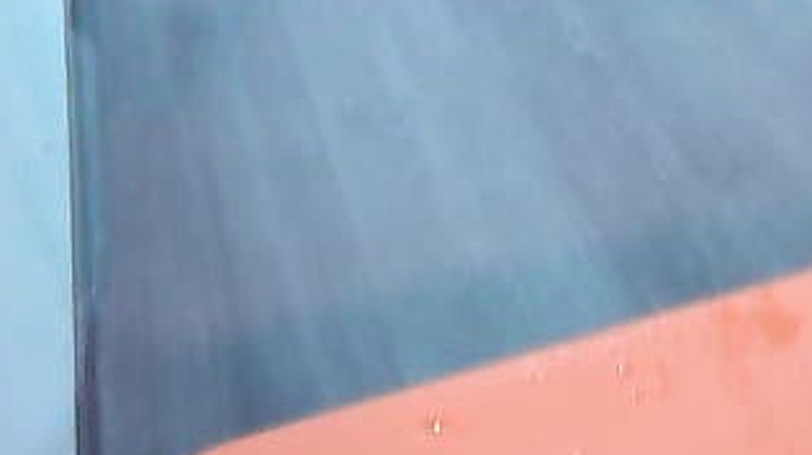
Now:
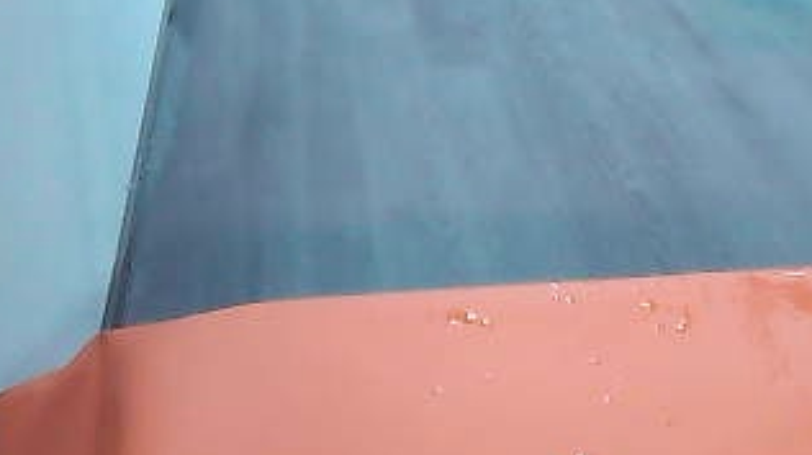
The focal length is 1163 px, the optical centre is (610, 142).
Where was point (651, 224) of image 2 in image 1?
[604, 86]
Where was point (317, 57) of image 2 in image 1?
out of view
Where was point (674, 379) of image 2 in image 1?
out of view
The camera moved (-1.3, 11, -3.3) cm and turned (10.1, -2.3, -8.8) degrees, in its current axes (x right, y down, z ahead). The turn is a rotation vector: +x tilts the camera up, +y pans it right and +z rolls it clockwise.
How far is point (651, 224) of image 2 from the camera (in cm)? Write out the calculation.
Same point in image 1: (604, 86)
Lens distortion: small
Corrected for the turn = (604, 86) rotated by (-10.1, 2.3, 8.8) degrees = (644, 294)
Shift in y = 294 - 224 = 70 px
Pixels from centre = 294 - 142 = 152 px
Depth = (focal length × move down - pixels from centre × move ahead) / shift = (1163 × 11 - 152 × (-3.3)) / 70 = (12793 - (-501.6)) / 70 = 13294.6 / 70 = 189.9 cm
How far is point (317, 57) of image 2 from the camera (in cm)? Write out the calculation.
Same point in image 1: out of view, so can't triangulate
Estimated depth ≈ 240.0 cm
